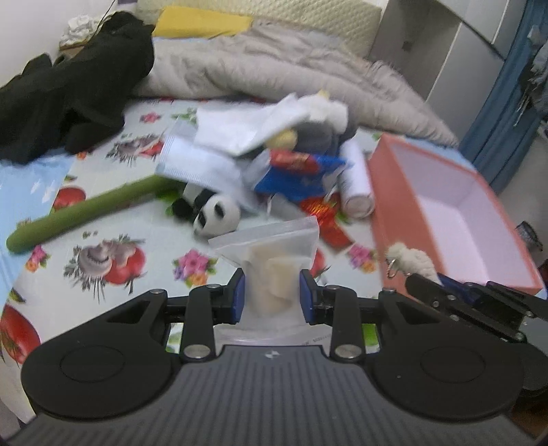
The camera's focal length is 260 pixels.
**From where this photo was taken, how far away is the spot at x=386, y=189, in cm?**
The spot at x=386, y=189 sits about 41 centimeters away.

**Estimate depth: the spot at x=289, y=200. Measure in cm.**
Roughly 40 centimeters from the viewpoint.

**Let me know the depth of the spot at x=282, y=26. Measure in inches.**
Maybe 58 inches.

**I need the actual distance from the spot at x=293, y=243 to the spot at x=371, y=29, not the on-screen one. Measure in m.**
They're about 2.12 meters apart.

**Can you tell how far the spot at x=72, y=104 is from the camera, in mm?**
Close to 356 millimeters.

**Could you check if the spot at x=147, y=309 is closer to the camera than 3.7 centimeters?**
no

